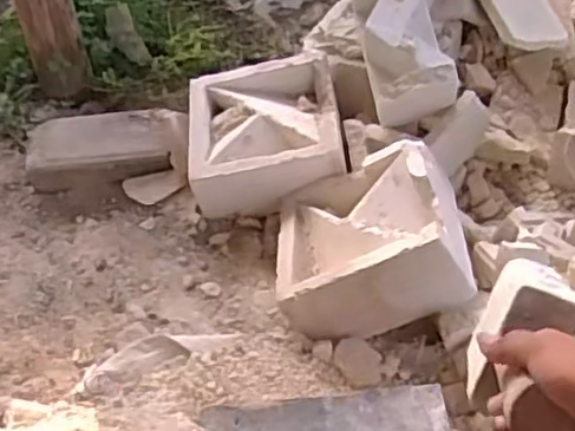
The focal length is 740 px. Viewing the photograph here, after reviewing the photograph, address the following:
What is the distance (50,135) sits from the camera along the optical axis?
108.6 cm

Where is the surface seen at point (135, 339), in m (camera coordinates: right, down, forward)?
(-0.177, 0.144, 0.858)

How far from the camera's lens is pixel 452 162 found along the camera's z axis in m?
0.98

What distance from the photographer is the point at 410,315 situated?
80.0 centimetres

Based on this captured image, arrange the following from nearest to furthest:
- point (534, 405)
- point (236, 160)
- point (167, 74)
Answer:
point (534, 405)
point (236, 160)
point (167, 74)

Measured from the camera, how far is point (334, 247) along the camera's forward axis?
884 mm

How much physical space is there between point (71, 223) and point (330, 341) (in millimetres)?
430

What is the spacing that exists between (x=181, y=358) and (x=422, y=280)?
28.0 cm

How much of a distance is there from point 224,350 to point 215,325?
55 millimetres

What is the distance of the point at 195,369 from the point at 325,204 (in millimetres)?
281

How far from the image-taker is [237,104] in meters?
1.03

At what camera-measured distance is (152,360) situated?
833 millimetres

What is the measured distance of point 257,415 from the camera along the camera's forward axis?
74.1 centimetres

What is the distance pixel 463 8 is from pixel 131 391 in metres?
0.75

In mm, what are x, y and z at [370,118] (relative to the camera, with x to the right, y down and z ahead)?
(120, -141, 1086)

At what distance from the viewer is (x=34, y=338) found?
0.91 meters

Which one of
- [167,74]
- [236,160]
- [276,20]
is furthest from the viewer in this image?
[276,20]

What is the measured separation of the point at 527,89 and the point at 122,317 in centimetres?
66.9

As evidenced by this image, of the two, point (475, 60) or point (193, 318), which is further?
point (475, 60)

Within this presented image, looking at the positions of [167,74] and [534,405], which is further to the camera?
[167,74]

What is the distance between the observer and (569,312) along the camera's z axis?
20.97 inches

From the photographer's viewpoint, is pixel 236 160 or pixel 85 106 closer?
pixel 236 160

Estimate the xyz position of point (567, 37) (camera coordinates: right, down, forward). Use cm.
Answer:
(41.0, -26.1, 110.5)
